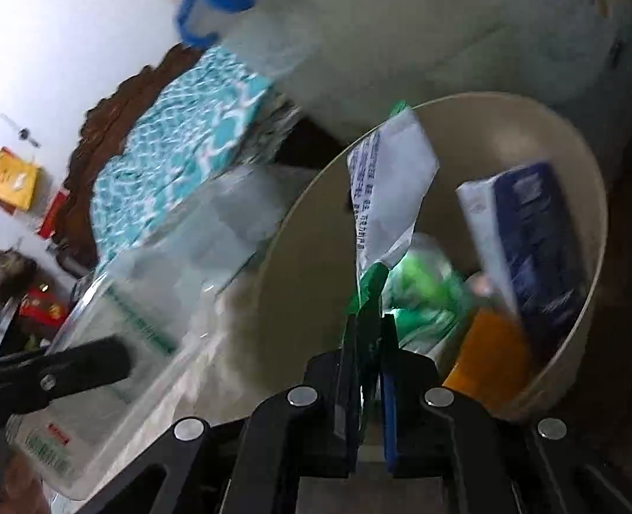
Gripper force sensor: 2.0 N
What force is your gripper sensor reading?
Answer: 2.0 N
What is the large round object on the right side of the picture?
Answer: A beige bin
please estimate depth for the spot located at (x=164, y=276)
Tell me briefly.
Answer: The spot located at (x=164, y=276) sits about 41.4 centimetres away.
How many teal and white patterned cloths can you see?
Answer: I can see one teal and white patterned cloth.
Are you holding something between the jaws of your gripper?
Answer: Yes, my gripper is holding something between its jaws.
